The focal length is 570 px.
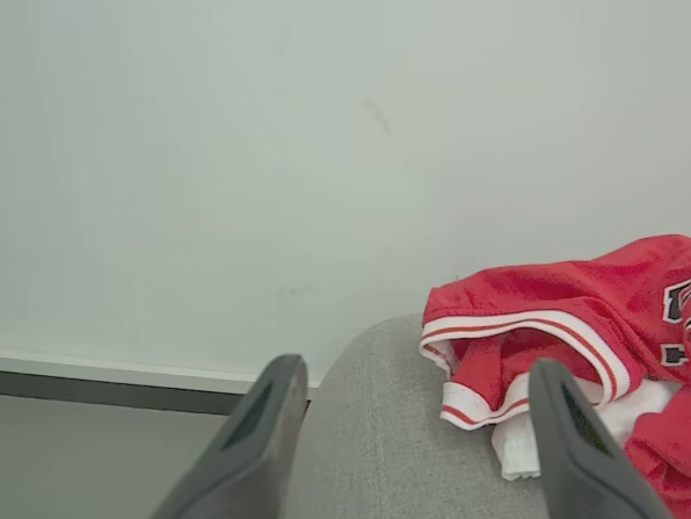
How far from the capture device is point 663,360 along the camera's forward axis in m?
0.263

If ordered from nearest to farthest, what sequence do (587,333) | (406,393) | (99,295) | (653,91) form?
(587,333) → (406,393) → (653,91) → (99,295)

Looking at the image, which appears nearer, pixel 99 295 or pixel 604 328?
pixel 604 328

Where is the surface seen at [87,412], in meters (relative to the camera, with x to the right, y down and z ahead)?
(-0.341, 0.204, 0.772)

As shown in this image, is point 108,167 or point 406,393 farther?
point 108,167

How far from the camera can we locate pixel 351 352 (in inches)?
17.72

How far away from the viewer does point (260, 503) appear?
0.083m

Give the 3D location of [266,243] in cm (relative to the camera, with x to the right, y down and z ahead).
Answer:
(-9.2, -1.7, 68.9)

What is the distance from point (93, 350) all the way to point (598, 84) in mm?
683

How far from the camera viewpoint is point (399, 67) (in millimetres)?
604

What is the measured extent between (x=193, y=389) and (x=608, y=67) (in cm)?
63.9

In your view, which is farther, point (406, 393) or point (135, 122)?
point (135, 122)

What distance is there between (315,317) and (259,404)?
63.8 centimetres

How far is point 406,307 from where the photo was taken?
72.0 cm

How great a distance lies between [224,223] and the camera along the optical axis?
67.9 cm

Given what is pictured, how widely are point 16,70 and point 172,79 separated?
0.148 metres

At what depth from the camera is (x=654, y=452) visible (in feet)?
0.752

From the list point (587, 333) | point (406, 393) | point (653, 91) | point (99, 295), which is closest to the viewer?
point (587, 333)

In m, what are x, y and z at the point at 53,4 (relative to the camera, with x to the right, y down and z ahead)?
(-0.269, -0.235, 0.591)

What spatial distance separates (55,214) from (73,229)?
0.024m

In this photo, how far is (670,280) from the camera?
0.289 meters

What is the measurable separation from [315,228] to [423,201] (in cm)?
12.9

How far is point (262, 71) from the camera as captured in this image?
2.001ft
